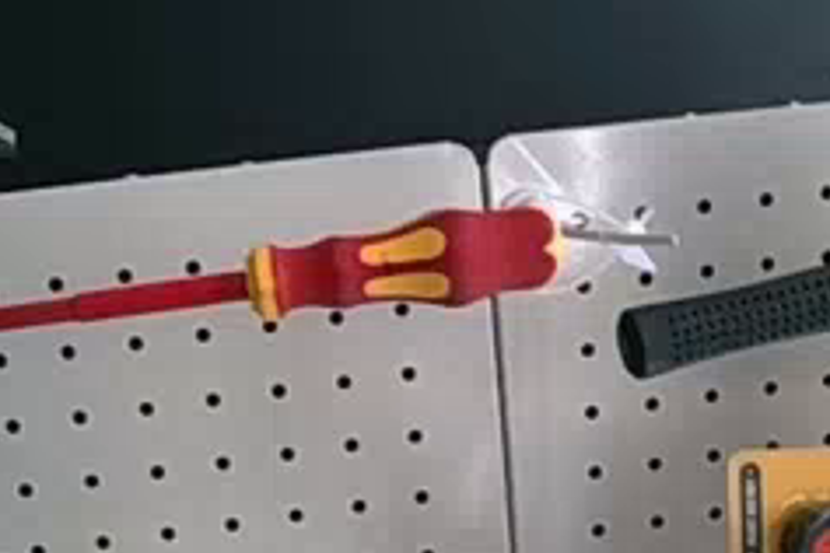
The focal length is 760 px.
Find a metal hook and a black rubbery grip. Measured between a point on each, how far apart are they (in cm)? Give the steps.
Metal hook: at (656, 243), depth ~ 23.8 cm
Black rubbery grip: at (814, 299), depth ~ 26.1 cm
Gap in the image plane ~ 6.7 cm
Depth gap = 26.1 - 23.8 = 2.3 cm
Total distance = sqrt(gap in the image plane**2 + depth gap**2) = sqrt(6.7**2 + 2.3**2) = 7.1 cm
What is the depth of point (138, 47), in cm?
33.7
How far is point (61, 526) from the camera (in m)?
0.336
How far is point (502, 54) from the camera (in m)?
0.352
